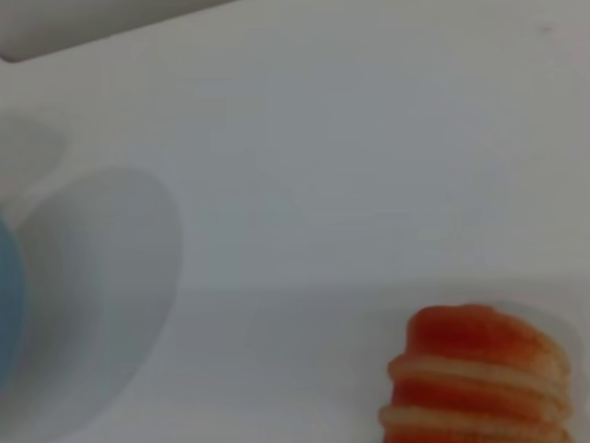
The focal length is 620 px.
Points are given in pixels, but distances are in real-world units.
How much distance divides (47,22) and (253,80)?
218 millimetres

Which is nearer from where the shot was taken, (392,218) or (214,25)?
(392,218)

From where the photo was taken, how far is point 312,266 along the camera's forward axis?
0.936ft

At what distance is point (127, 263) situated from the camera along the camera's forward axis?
0.344 m

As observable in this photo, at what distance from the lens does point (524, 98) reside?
0.897ft

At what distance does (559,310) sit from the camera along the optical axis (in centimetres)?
22.6

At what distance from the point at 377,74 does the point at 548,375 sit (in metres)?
0.178

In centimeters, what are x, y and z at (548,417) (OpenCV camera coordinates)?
(7.9, 6.1, 19.5)

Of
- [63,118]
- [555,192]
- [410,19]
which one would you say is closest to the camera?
[555,192]

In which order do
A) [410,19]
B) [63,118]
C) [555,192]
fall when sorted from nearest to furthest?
1. [555,192]
2. [410,19]
3. [63,118]

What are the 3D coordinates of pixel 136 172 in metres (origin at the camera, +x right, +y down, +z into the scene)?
(-0.094, -0.029, 0.376)

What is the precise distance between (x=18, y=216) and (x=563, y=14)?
0.339 meters

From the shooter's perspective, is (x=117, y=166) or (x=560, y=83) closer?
(x=560, y=83)

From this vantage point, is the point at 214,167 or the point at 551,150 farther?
the point at 214,167

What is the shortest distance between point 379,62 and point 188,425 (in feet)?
0.657

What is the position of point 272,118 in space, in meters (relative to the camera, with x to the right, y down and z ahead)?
(-0.012, -0.057, 0.343)

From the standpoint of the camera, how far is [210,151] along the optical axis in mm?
354

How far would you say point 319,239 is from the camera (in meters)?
0.290

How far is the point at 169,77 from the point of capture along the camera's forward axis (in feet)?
1.327

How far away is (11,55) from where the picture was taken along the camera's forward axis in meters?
0.531

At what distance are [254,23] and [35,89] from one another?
0.190 meters

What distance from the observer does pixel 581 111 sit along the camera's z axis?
25.7 centimetres

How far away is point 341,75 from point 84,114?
194 millimetres
